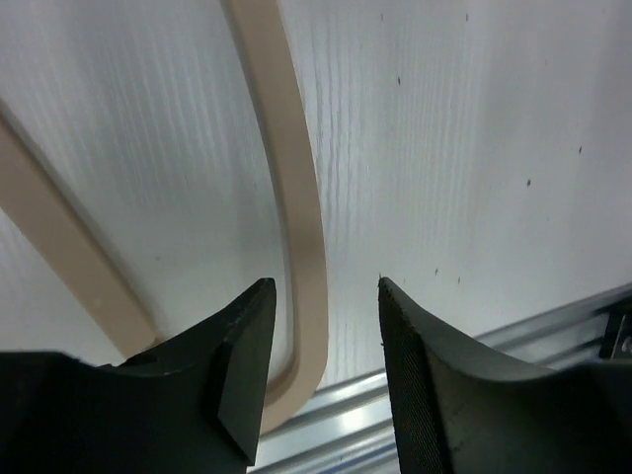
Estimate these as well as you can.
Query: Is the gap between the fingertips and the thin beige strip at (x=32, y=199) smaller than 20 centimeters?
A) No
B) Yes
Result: B
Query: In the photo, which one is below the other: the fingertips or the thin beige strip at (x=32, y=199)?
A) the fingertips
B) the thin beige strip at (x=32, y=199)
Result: A
